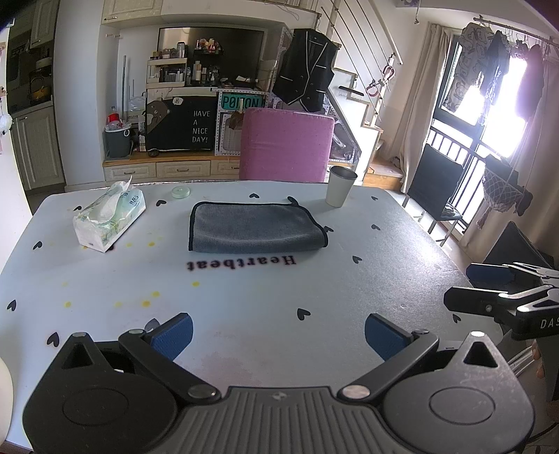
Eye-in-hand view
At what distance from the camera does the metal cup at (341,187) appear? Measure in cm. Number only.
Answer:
70.7
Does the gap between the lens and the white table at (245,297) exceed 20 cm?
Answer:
yep
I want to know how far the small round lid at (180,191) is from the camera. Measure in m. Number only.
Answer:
0.660
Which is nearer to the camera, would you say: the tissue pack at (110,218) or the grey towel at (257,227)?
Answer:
tissue pack
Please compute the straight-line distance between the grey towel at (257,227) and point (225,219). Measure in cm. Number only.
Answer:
7.7
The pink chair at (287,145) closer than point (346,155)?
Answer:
yep
